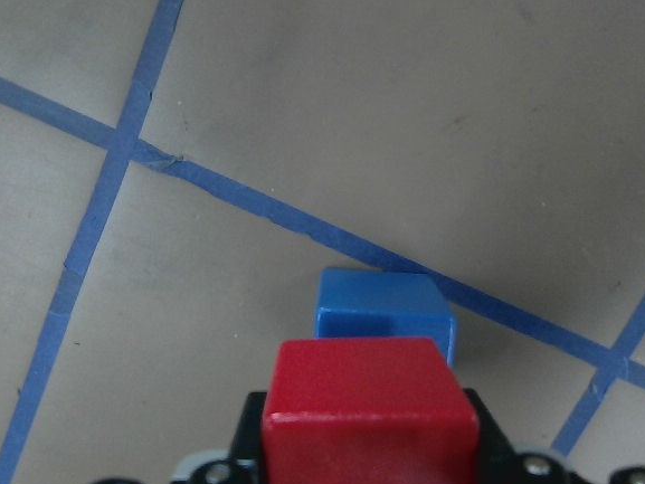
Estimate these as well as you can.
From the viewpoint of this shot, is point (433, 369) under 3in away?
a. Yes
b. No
b

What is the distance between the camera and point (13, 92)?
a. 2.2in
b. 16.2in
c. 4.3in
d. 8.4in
d

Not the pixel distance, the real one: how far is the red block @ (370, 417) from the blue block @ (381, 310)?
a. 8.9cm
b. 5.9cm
b

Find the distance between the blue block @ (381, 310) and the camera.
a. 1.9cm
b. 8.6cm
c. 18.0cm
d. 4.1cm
c

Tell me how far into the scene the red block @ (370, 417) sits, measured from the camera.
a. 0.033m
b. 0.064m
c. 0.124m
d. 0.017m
c

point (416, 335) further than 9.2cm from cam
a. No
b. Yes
b

